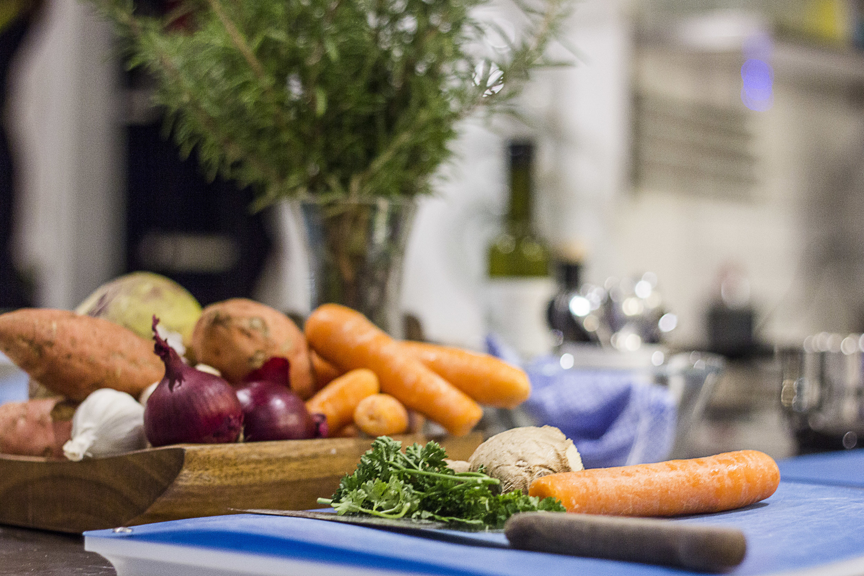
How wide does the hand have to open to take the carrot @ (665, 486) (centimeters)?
around 3 cm

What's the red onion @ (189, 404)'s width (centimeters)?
around 6 cm

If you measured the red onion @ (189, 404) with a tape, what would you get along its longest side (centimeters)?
around 9 cm

